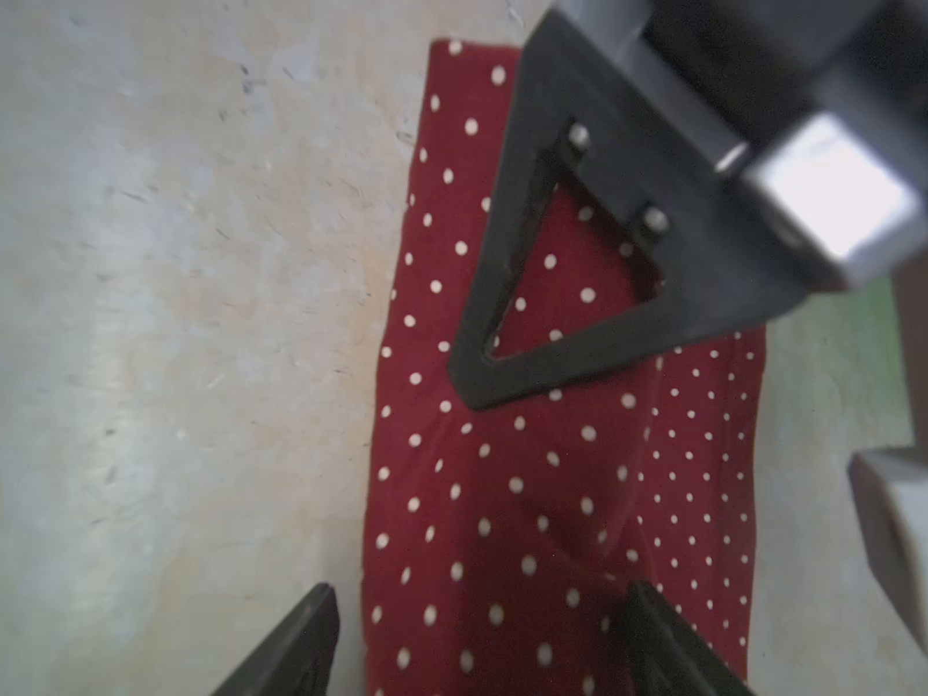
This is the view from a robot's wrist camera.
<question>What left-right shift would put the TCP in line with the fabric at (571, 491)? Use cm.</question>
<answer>right: 2.0</answer>
